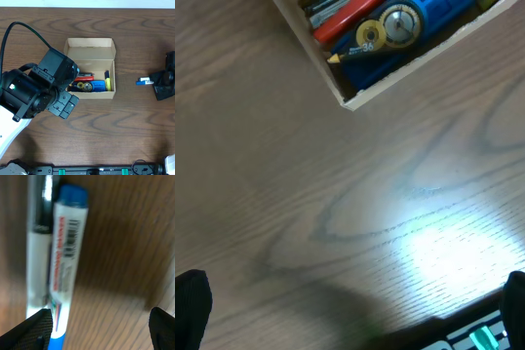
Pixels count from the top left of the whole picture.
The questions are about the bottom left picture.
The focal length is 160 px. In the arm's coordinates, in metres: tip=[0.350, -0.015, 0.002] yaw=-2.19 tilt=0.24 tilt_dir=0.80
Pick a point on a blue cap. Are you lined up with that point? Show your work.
Blue cap: at (73, 196)
Where the gripper would land: (104, 303)
Gap right in the picture ≈ -0.013 m
Gap up in the picture ≈ 0.068 m
Picture right, in the arm's axes = (cos(yaw), sin(yaw)) = (cos(-2.19), sin(-2.19)) = (-0.580, -0.814)
Picture up, in the arm's axes = (-sin(yaw), cos(yaw)) = (0.814, -0.580)
Move = gap right * picture right + gap up * picture up = -0.013 * (-0.580, -0.814) + 0.068 * (0.814, -0.580) = (0.063, -0.029) m
Goal = tip + move = (0.350, -0.015) + (0.063, -0.029) = (0.413, -0.044) m
Distance to move = sqrt(0.063^2 + (-0.029)^2) = 0.069 m
Lined up (within 0.02 m)? 0.069 >= 0.02, so no
